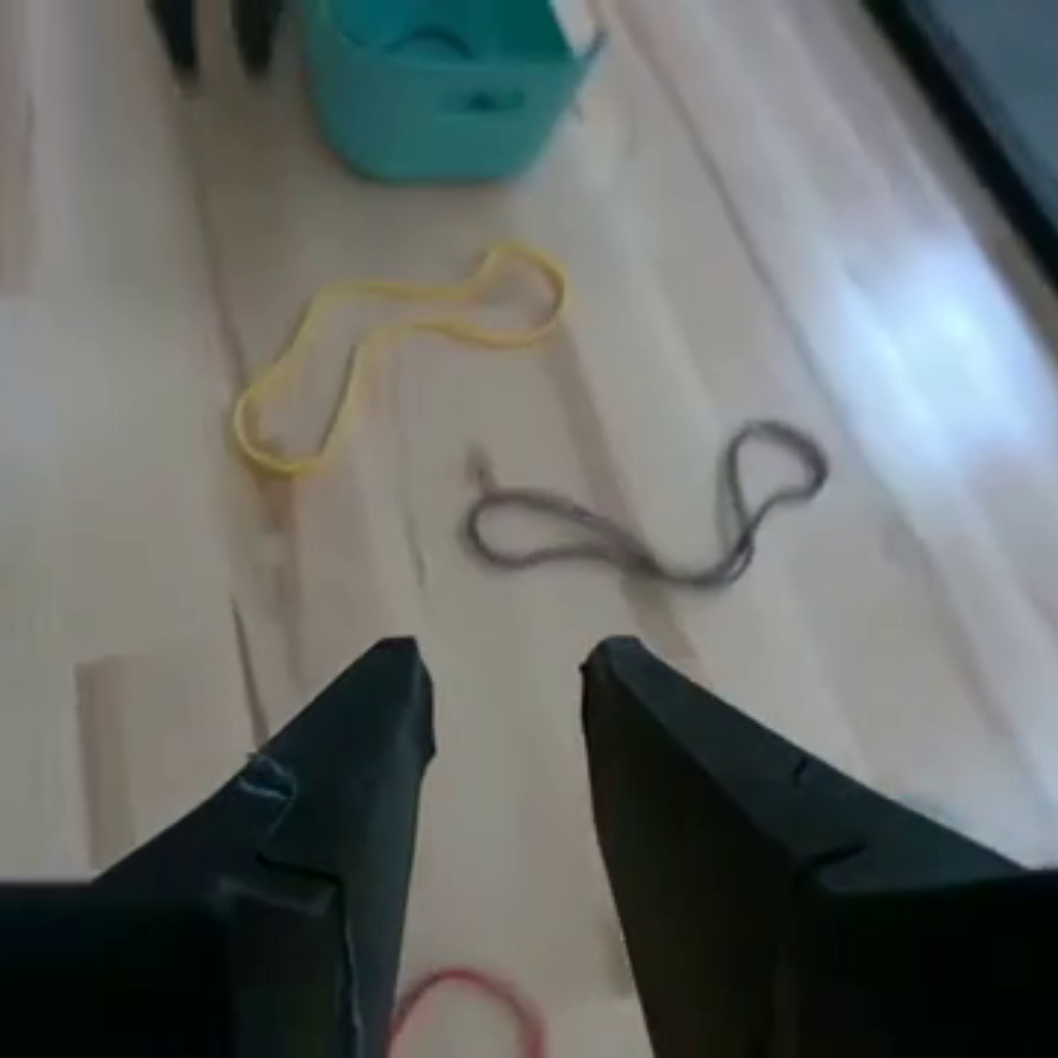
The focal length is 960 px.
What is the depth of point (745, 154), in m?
0.41
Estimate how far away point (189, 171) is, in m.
0.34
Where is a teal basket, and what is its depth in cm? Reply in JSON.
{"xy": [442, 74], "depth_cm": 31.4}
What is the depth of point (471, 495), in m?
0.30
